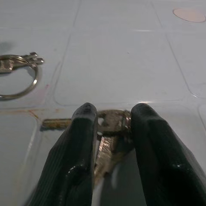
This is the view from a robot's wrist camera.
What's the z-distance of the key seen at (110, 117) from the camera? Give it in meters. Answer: 0.117
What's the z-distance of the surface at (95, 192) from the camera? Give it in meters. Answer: 0.088
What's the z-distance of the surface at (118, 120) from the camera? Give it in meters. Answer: 0.114
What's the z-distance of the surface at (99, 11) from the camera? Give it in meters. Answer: 0.228
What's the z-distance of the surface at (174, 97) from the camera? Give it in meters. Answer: 0.135
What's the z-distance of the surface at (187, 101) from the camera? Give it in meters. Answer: 0.134
